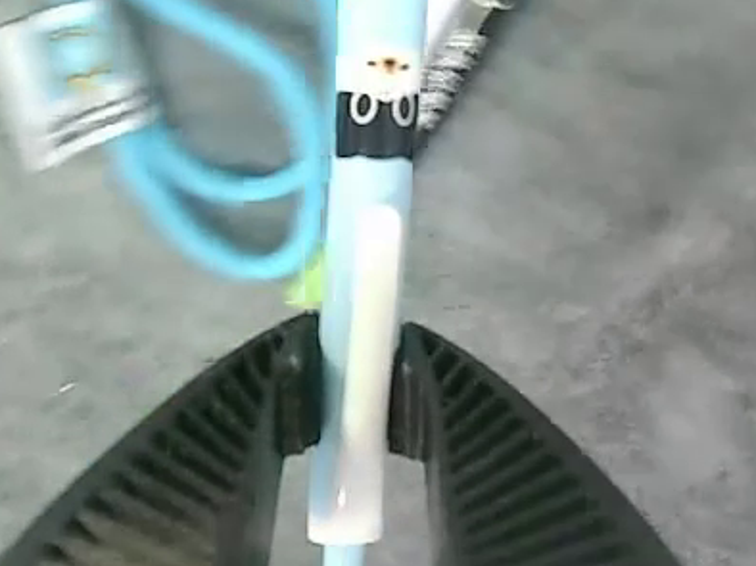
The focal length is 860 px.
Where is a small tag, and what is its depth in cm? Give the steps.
Pixel: (66, 75)
Endpoints: (38, 12), (95, 144)
Size in the image = √((95 − 38)² + (144 − 12)²) = 144 px
Real size ≈ 3.0 cm
Distance = focal length × real size ÷ size in the image = 860 × 3.0 ÷ 144 = 17.9 cm
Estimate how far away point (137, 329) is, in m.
0.209
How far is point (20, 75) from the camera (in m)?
0.180
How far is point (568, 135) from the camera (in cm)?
20.7
